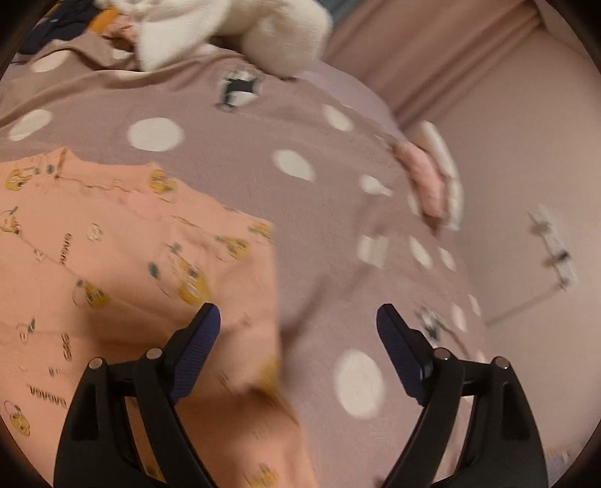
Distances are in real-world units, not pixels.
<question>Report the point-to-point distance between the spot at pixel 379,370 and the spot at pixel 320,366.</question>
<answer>3.2 in</answer>
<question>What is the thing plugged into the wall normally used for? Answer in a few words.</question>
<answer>supplying electrical power</answer>
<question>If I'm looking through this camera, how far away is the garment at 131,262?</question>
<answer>5.0 in</answer>
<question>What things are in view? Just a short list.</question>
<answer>patterned orange cloth, spotted bedding, fluffy white item, curtain, wall socket, gripper fingers</answer>
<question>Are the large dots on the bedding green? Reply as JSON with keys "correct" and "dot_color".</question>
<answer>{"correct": false, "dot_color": "white"}</answer>
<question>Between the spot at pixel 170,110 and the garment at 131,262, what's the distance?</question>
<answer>8.2 in</answer>
